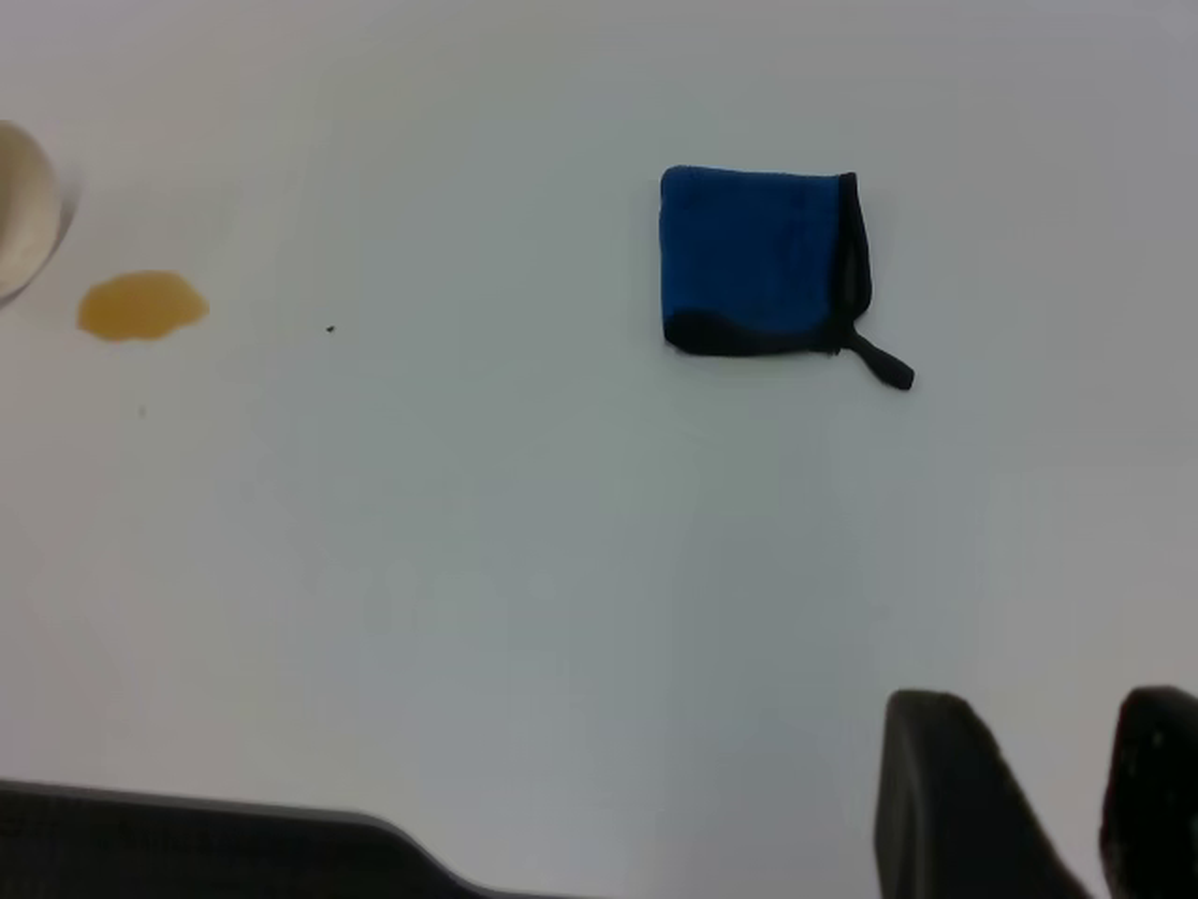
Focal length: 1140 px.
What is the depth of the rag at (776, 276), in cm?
60.0
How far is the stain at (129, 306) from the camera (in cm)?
57.4
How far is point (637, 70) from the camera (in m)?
0.696
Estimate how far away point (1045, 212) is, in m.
0.637
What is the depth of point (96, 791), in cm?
46.4
